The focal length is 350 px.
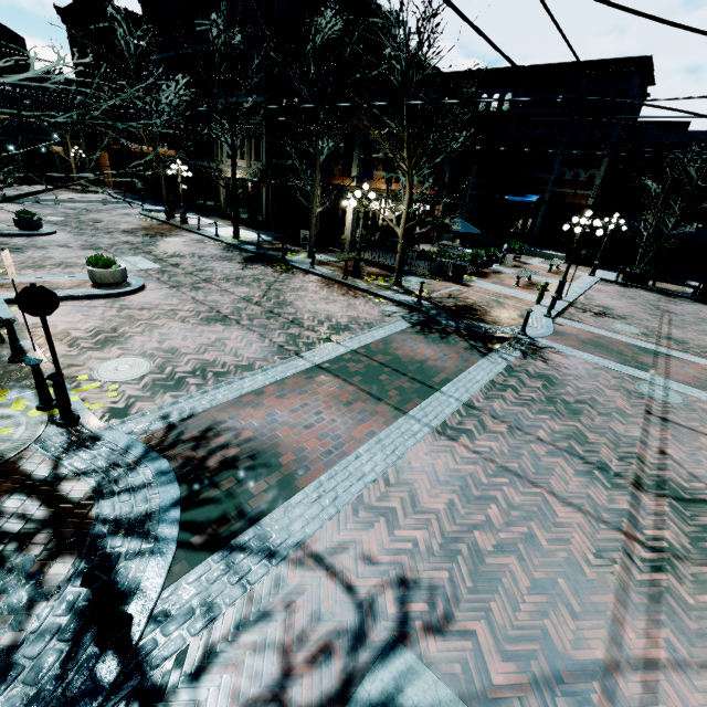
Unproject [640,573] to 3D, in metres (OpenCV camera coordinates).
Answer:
(3.54, 2.72, 4.36)

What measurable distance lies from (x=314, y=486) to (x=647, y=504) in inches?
201

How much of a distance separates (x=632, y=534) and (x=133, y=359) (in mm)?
9266

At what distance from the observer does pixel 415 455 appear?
5.83m

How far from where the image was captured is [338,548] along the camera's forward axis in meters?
4.23

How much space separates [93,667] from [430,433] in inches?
200

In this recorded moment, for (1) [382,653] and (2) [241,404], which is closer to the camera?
(1) [382,653]

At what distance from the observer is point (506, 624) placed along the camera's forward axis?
3.67 meters

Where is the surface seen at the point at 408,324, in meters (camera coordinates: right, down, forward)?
(1.75, -0.93, 11.28)

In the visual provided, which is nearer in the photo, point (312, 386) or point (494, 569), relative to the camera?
point (494, 569)

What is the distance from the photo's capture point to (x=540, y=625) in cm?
370

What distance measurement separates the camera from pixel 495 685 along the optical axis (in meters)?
3.21

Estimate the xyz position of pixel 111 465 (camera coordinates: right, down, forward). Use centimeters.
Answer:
(-336, 155, 490)

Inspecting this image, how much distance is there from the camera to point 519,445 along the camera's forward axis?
6363 millimetres

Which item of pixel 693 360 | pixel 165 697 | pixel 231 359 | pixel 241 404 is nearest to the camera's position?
pixel 165 697

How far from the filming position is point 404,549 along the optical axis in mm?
4309

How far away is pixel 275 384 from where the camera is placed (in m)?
7.27

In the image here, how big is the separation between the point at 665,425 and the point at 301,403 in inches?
303

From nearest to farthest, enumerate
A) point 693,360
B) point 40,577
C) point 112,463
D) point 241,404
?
1. point 40,577
2. point 112,463
3. point 241,404
4. point 693,360

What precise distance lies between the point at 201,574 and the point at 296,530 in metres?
1.11

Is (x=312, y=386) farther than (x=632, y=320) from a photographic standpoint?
No

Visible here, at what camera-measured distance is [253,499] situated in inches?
185

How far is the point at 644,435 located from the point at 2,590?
997 cm
